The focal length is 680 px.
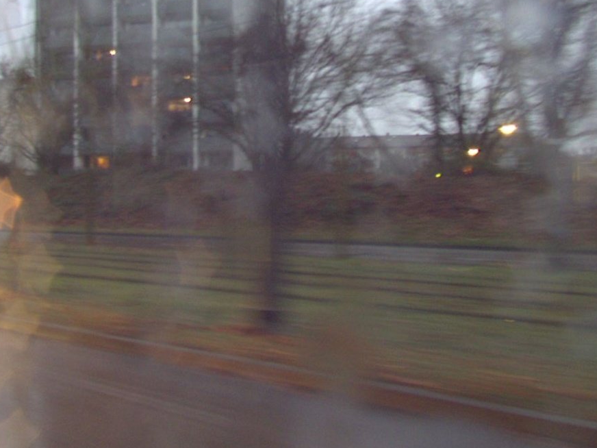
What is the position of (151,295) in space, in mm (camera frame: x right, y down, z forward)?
(-2123, 1001, 9700)

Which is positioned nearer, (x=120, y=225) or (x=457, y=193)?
(x=457, y=193)

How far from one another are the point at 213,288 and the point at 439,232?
16.9 m

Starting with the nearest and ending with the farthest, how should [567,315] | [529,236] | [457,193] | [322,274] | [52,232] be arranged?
[567,315]
[322,274]
[529,236]
[457,193]
[52,232]

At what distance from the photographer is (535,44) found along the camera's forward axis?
25.5 meters

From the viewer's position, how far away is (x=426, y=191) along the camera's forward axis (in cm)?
2953

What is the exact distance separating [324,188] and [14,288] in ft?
75.0

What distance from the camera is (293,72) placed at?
1442 inches

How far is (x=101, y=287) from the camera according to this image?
35.6 ft

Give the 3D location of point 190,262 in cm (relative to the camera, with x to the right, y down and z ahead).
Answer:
(-259, 87, 1613)

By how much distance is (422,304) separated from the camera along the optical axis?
906 centimetres

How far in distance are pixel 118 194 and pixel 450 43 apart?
21310 mm

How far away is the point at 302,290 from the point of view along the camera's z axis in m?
10.5

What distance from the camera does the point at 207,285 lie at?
429 inches

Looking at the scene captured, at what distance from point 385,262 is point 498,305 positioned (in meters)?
7.45

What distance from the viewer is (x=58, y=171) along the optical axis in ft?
159

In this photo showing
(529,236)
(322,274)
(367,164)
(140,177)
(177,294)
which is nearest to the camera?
(177,294)

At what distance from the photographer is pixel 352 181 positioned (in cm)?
3162

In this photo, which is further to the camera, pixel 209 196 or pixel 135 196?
pixel 135 196

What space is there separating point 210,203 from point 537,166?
15.8 meters

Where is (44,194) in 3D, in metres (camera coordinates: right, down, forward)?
(-17.04, -1.85, 44.11)

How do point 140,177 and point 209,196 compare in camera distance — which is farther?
point 140,177

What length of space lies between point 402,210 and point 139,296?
65.6 ft
